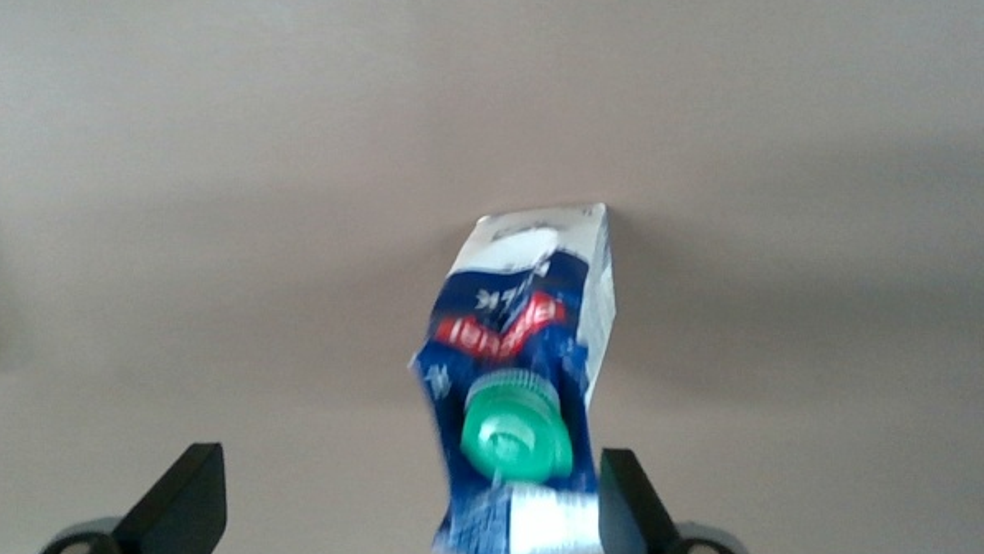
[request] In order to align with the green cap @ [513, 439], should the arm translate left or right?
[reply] right
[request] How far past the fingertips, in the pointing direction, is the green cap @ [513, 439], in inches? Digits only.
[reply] 1.1
